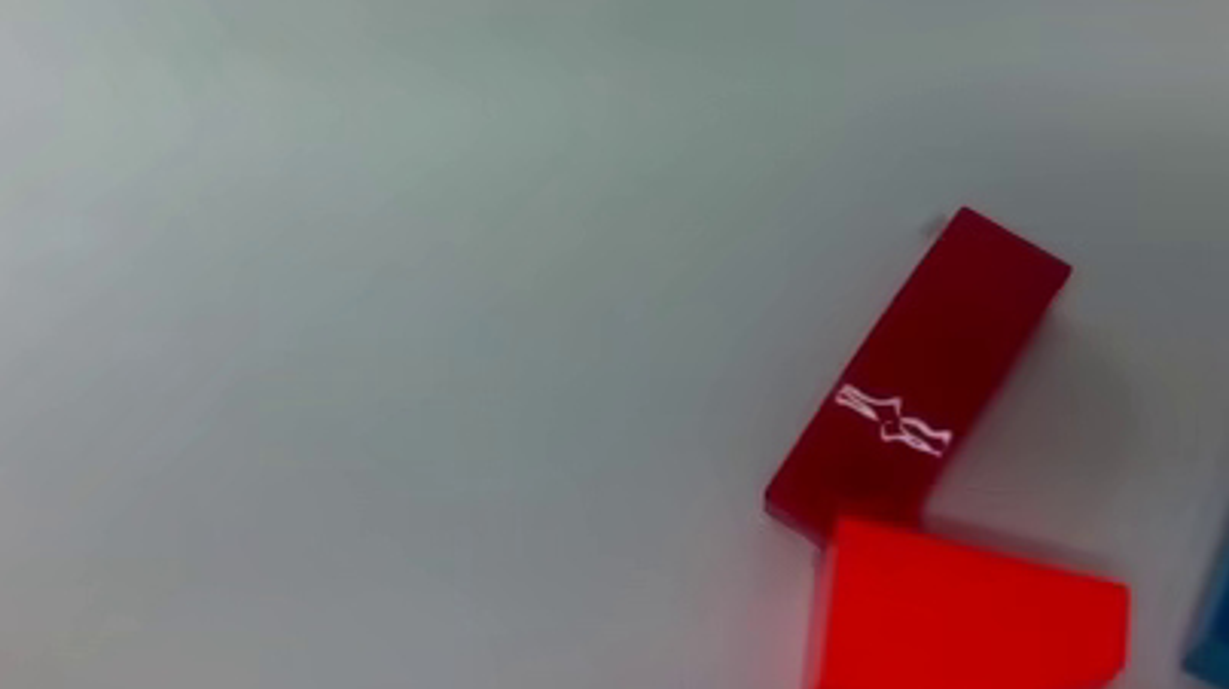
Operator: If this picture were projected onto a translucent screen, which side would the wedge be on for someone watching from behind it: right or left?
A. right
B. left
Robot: B
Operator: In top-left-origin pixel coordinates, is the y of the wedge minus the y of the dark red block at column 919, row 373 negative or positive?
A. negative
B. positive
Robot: B
